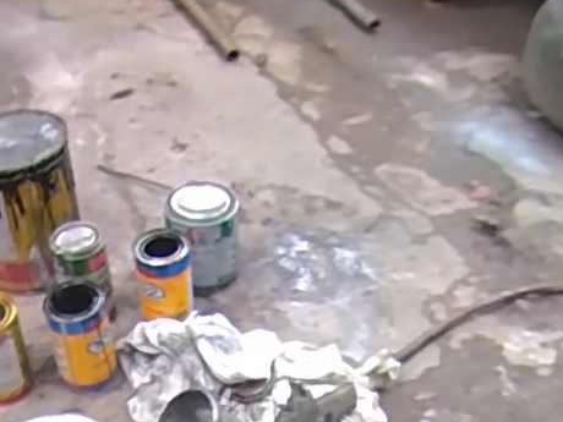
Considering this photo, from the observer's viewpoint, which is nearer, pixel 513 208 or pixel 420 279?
pixel 420 279

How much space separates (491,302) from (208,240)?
393 millimetres

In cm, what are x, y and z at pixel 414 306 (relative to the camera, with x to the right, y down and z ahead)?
(18.2, 13.2, 105.4)

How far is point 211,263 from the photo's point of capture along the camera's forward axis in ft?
3.374

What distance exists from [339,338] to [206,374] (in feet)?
0.663

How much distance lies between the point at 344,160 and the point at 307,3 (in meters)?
0.894

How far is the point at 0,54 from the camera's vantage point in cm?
176.5

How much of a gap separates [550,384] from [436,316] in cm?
16.2

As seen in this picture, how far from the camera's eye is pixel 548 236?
1133mm

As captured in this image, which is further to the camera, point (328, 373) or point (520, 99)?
point (520, 99)

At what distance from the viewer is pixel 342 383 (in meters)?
0.887

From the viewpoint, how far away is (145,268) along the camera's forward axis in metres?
0.941

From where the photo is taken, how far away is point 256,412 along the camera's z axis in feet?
2.853

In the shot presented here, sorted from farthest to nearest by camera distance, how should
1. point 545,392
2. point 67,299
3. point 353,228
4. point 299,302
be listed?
point 353,228, point 299,302, point 545,392, point 67,299

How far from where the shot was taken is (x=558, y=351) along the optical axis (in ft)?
3.257

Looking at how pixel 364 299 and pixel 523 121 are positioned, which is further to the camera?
pixel 523 121

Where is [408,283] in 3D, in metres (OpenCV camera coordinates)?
(0.179, 0.103, 1.085)

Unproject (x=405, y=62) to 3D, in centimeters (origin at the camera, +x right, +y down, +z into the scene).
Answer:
(29.3, -35.3, 184.2)

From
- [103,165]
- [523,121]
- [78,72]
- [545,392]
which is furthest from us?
[78,72]

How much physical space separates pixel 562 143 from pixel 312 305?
0.646m

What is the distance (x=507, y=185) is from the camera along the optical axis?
130.6 centimetres

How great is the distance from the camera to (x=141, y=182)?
4.122 ft

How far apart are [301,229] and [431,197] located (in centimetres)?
24.1
